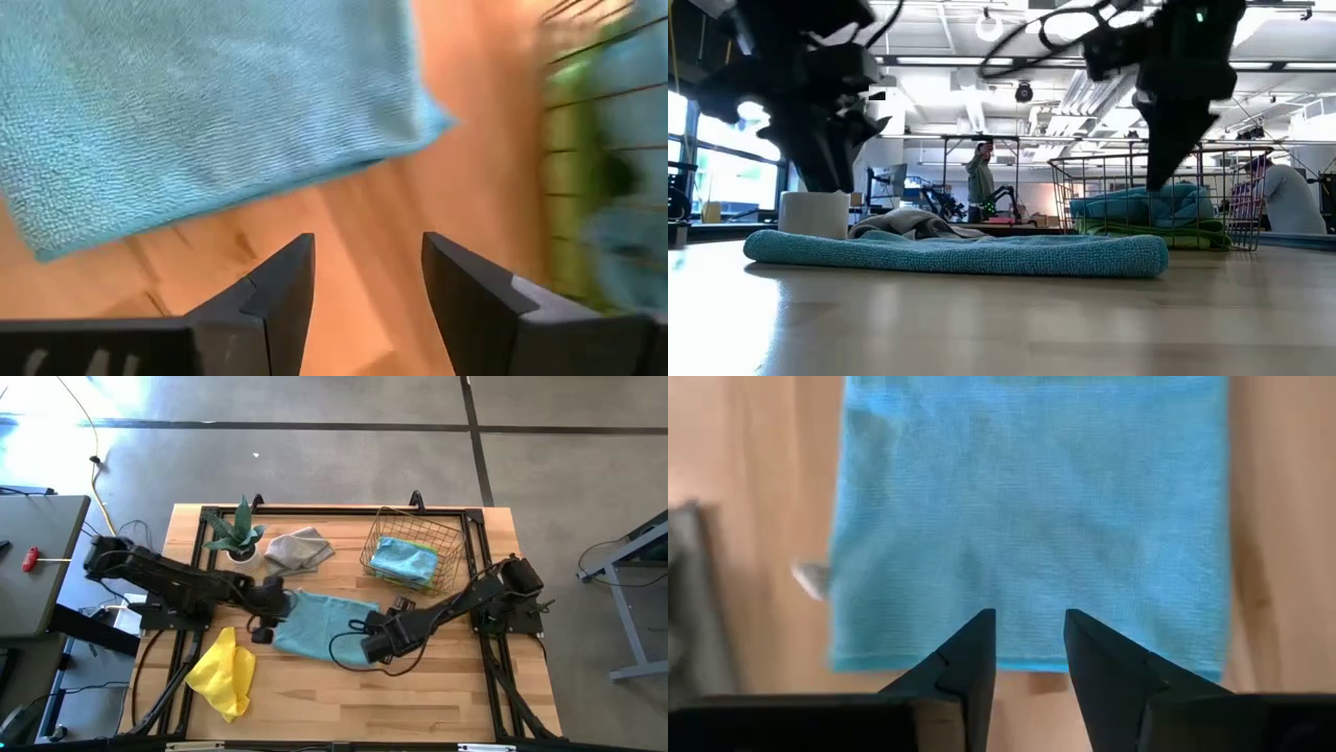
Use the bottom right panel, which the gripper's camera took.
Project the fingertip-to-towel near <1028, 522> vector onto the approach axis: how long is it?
2.9 inches.

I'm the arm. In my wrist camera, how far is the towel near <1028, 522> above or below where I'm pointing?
Up: 0.7 inches.

